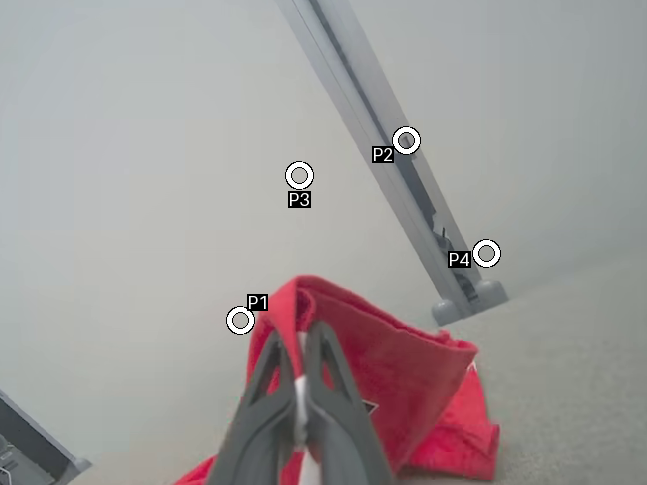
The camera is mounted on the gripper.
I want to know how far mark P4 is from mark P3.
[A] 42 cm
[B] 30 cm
[B]
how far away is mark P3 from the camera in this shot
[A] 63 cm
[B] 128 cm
[A]
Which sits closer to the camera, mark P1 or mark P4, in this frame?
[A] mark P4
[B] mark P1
[A]
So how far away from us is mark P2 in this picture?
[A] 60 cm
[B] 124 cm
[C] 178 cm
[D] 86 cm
[A]
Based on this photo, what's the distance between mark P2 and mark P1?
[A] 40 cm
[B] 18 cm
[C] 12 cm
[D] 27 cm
[A]
